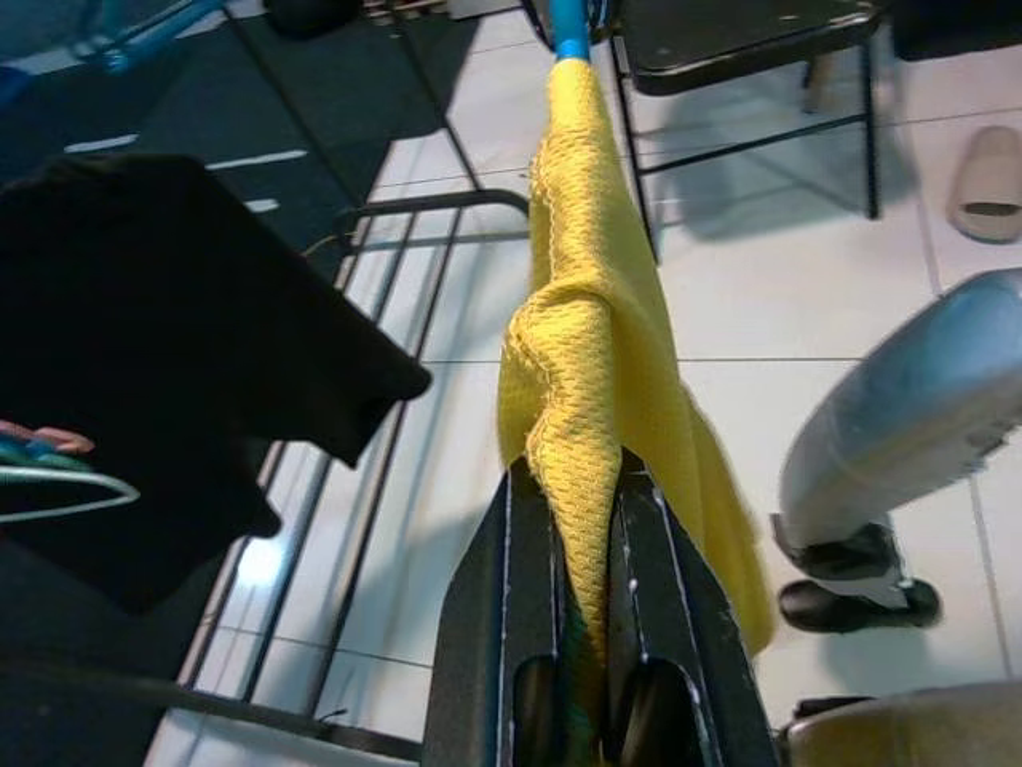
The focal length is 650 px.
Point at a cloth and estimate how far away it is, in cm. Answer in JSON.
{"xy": [591, 384], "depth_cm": 8.9}
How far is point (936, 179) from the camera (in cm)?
115.2
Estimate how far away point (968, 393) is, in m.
0.351
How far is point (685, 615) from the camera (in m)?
0.068
